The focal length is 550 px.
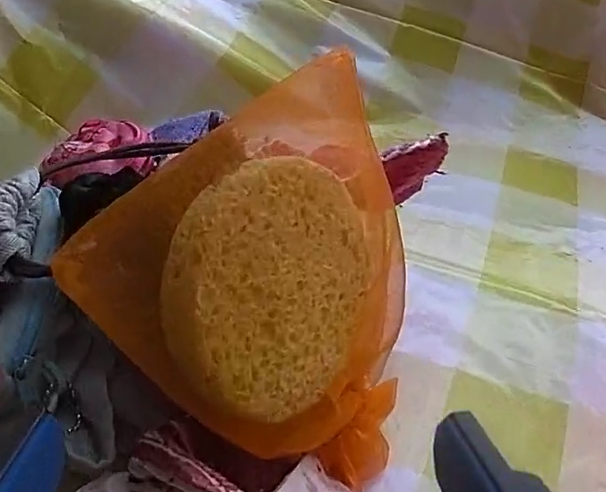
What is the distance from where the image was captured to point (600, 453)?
201mm

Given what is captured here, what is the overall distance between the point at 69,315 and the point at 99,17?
234 millimetres

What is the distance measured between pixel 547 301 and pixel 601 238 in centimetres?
8.3

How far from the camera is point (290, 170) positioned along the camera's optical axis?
153 millimetres

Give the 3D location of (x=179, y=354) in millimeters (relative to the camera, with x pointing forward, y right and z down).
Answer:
(139, -32, 28)

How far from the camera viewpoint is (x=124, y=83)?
13.68 inches

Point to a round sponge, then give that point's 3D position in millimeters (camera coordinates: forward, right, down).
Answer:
(270,289), at (151, -9, 12)

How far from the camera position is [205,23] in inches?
14.87

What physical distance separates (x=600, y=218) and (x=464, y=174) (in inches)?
3.89

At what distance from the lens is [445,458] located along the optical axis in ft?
0.349

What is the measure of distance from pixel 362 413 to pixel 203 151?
0.106 metres

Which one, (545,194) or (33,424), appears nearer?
(33,424)

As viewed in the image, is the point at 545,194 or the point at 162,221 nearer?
the point at 162,221

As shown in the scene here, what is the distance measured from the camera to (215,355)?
14.0 centimetres

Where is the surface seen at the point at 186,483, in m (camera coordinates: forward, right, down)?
(0.148, -0.033, 0.069)

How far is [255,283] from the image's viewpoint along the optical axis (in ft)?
0.483

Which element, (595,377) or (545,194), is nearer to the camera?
(595,377)

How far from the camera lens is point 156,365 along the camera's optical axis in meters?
0.141
